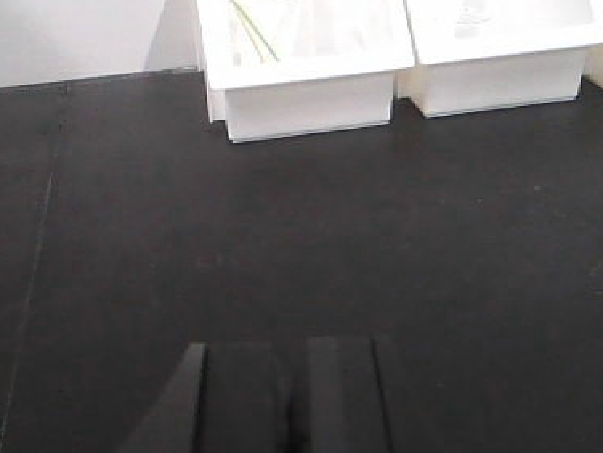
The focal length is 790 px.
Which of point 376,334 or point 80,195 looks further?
point 80,195

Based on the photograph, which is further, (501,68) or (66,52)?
(66,52)

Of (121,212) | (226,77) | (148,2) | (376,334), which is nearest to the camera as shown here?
(376,334)

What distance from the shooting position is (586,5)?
0.62 m

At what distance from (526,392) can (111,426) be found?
0.19 meters

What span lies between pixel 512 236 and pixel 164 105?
35.9 cm

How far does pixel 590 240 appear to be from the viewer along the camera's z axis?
472 millimetres

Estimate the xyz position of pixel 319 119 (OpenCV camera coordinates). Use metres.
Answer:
(0.015, -0.085, 0.624)

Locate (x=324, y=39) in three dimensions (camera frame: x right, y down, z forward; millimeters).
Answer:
(23, -186, 781)

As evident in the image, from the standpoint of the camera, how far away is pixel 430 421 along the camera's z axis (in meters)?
0.35

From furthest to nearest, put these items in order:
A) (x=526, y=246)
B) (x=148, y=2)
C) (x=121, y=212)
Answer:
(x=148, y=2), (x=121, y=212), (x=526, y=246)

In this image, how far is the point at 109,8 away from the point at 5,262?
1.187 ft

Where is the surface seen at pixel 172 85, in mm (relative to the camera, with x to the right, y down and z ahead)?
(-124, -135, 753)

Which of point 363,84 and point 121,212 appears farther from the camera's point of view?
point 363,84

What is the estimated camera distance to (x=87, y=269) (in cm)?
47.5

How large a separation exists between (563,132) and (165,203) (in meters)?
0.30

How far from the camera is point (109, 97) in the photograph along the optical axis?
0.73 m

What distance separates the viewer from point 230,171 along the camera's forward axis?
58.0 cm

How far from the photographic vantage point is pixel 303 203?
1.742 ft

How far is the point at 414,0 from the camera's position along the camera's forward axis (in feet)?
1.99

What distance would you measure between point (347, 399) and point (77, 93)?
0.70 meters

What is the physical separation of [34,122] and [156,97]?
0.364 feet

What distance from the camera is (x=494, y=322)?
0.41 metres
